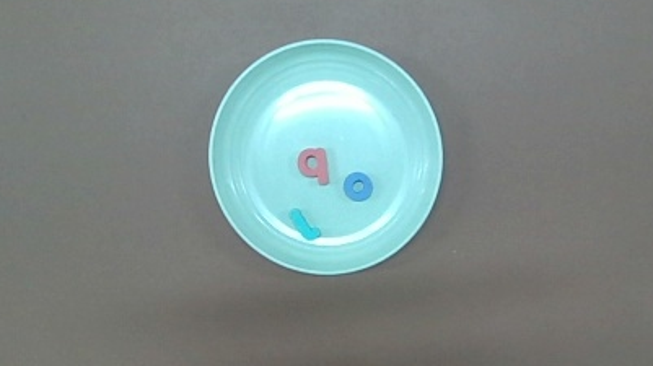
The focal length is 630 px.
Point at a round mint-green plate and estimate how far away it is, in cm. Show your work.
Position in the image: (326, 160)
Endpoints: (209, 157), (442, 157)
Size in pixels = 442 − 209 = 233 px
Actual size ≈ 19.7 cm
Depth = focal length × actual size / size in pixels = 630 × 19.7 / 233 = 53.3 cm
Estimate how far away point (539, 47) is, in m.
0.546
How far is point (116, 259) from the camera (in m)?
0.568
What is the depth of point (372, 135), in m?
0.551
